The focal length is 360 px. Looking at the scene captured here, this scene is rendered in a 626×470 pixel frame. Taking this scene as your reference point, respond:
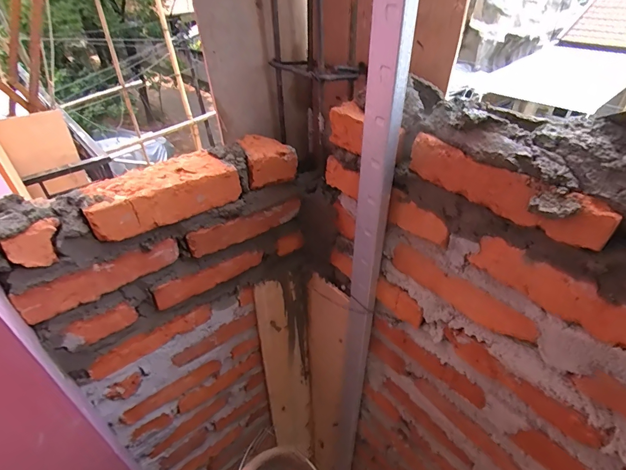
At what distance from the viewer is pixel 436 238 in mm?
420

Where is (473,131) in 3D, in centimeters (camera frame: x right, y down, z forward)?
(15.4, -9.9, 34.2)

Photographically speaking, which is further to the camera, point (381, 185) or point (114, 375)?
point (114, 375)

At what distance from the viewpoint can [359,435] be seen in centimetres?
87.7

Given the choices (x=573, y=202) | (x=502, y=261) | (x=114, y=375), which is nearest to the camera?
(x=573, y=202)

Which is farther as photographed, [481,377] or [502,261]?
[481,377]

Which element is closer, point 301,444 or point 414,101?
point 414,101

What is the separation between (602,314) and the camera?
12.43 inches

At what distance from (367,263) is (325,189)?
144mm

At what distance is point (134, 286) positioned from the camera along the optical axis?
50.5 cm

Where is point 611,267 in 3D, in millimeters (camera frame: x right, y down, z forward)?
(250, 27, 299)

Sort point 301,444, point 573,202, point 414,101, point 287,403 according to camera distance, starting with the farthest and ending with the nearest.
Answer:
point 301,444 → point 287,403 → point 414,101 → point 573,202

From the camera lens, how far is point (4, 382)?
37.6cm

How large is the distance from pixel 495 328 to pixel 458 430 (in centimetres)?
22.8

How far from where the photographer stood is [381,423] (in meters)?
0.77

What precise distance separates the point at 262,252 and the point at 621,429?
504 mm

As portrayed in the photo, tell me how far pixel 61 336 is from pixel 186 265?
0.586ft

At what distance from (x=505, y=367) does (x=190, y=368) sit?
1.693 feet

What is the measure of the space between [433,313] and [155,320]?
0.41 meters

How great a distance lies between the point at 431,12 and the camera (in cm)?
42.4

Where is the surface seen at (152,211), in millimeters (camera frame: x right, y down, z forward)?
(-208, -30, 465)

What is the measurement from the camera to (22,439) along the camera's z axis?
0.42 meters

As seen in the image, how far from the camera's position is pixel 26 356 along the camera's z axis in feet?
1.25
